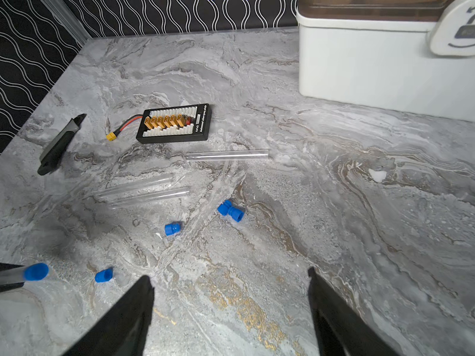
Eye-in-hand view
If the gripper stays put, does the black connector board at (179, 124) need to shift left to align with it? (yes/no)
No
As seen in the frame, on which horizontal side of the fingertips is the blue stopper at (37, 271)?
Left
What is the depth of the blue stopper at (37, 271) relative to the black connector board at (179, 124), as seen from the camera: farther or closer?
Closer
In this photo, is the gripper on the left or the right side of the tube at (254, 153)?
Left
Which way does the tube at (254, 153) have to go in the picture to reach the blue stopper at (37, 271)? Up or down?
Down
